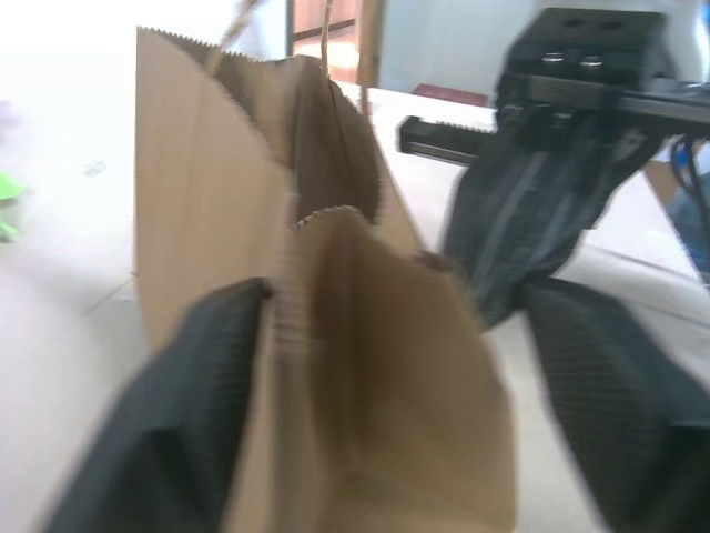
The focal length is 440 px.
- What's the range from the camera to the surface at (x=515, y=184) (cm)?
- I'd estimate 11.3 centimetres.
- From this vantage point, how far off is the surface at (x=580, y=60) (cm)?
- Approximately 12.8 centimetres.
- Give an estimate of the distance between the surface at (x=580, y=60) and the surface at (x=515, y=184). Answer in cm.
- Somewhere around 5.0 centimetres.
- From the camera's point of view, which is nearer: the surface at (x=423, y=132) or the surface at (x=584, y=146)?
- Looks like the surface at (x=584, y=146).
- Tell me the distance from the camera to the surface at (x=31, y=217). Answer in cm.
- 32.8 centimetres.
